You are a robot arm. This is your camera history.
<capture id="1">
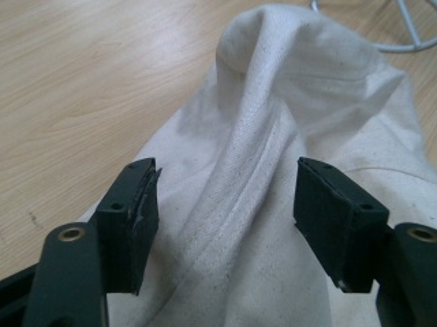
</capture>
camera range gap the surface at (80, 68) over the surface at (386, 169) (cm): 9.1
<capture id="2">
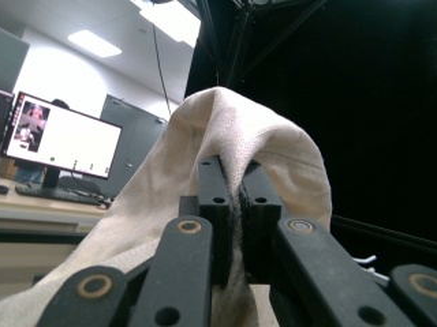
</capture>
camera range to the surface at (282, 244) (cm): 7.0
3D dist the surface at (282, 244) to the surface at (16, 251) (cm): 157.6
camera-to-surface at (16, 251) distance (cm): 127.9
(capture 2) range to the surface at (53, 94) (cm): 415.5
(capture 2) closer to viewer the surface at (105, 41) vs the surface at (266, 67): surface at (266, 67)
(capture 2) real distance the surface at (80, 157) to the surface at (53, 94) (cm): 291.8
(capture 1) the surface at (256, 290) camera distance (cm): 11.6
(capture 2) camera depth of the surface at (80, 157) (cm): 186.3
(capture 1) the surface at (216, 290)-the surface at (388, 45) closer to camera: surface at (216, 290)
